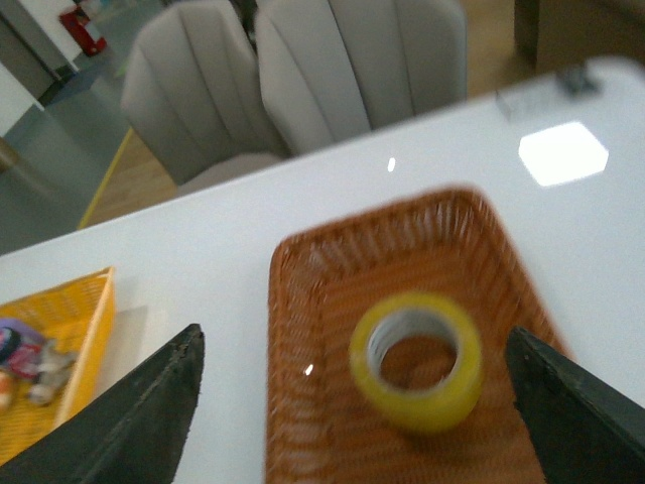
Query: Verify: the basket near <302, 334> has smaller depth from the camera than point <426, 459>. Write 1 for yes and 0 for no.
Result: 0
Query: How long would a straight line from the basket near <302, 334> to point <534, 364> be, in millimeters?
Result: 352 millimeters
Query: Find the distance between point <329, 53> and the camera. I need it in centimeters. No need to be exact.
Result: 91 centimeters
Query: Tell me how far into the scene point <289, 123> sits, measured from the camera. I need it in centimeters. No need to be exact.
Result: 88 centimeters
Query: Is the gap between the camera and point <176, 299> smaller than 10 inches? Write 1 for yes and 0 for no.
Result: 0
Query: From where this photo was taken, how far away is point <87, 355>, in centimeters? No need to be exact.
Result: 49 centimeters
